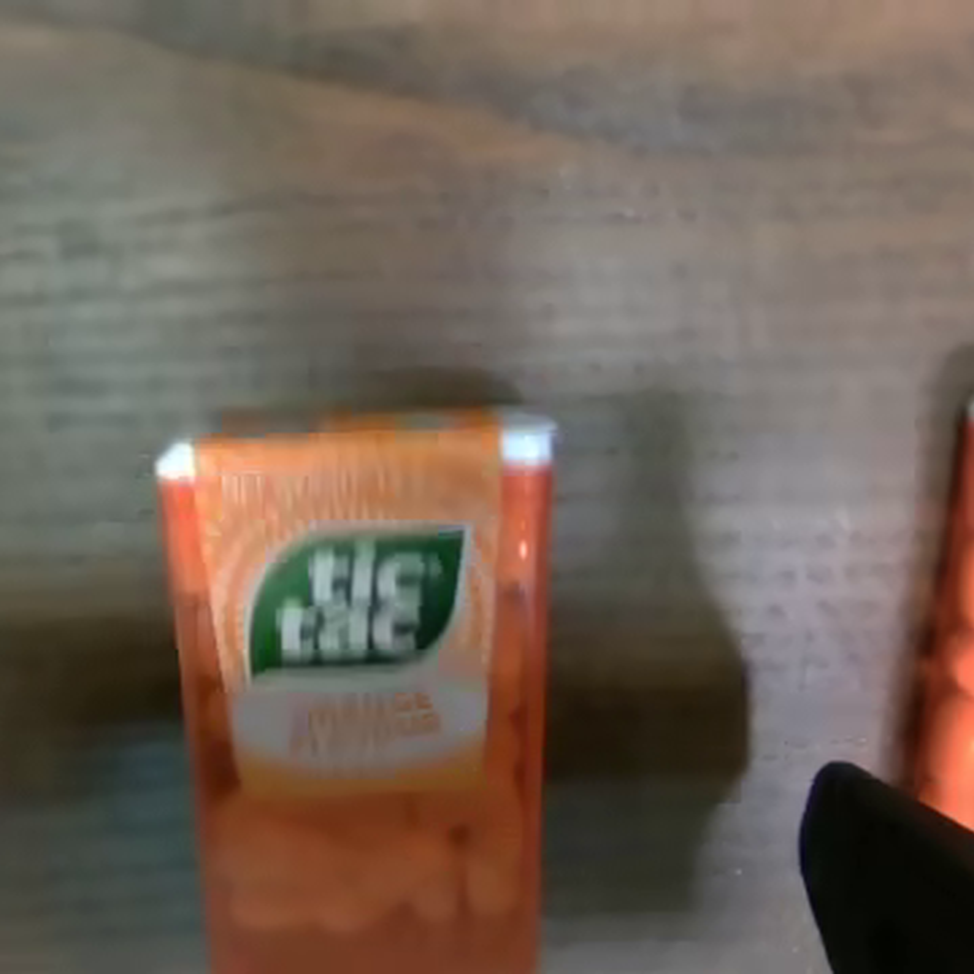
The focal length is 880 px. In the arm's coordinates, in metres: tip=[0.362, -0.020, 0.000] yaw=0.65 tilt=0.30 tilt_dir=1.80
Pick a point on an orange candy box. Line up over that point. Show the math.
Orange candy box: at (353, 707)
Spot straight below the gripper: (378, 813)
Error right in the image ≈ -0.004 m
Error up in the image ≈ 0.015 m
Image right, in the arm's axes = (cos(yaw), sin(yaw)) = (cos(0.65), sin(0.65)) = (0.796, 0.605)
Image up, in the arm's axes = (-sin(yaw), cos(yaw)) = (-0.605, 0.796)
Move = error right × image right + error up × image up = -0.004 × (0.796, 0.605) + 0.015 × (-0.605, 0.796) = (-0.012, 0.010) m
Target = tip + move = (0.362, -0.020) + (-0.012, 0.010) = (0.350, -0.010) m
Length of the move = √((-0.012)² + 0.010²) = 0.016 m
Already lined up (within 0.02 m)? 0.016 < 0.02, so yes
